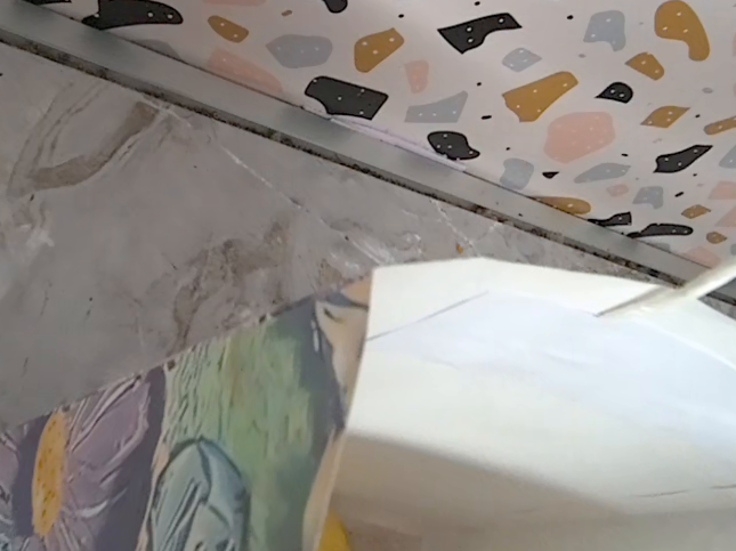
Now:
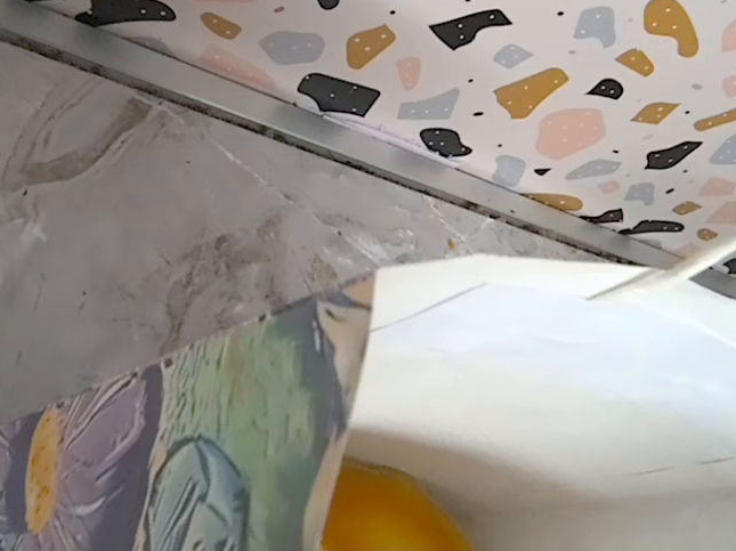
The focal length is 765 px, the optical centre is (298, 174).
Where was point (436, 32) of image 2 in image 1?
[445, 35]
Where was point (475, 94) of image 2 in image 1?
[483, 97]
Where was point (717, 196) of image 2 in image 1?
[726, 200]
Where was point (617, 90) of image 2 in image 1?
[627, 94]
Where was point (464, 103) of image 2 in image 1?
[473, 106]
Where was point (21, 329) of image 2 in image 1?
[27, 335]
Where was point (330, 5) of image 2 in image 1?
[338, 8]
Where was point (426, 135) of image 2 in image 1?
[433, 138]
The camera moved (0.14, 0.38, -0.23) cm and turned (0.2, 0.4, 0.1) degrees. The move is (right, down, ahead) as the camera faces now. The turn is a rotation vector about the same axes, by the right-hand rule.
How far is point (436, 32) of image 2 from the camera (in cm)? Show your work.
In image 1: (445, 35)
Lens distortion: small, but non-square pixels can throw off triangulation
Depth ≈ 46.2 cm
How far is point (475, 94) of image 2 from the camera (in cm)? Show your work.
In image 1: (483, 97)
Lens distortion: small
With the camera's turn undone = (483, 97) rotated by (-0.2, -0.4, -0.1) degrees = (477, 100)
Parallax in y = 100 - 94 = 6 px, too small to triangulate
Depth ≈ 51.4 cm
